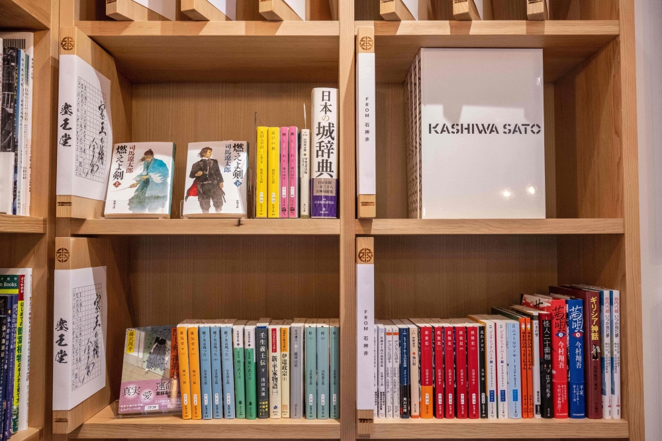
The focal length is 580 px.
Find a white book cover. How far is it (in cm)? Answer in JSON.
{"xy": [482, 134], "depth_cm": 89.4}
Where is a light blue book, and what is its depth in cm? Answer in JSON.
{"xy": [322, 369], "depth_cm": 87.8}
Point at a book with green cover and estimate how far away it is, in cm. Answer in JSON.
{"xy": [239, 368], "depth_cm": 88.3}
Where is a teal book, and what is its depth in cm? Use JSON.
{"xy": [311, 369], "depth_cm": 87.8}
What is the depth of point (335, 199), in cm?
87.2
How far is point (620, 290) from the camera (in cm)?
86.7
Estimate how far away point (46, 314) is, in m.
0.850
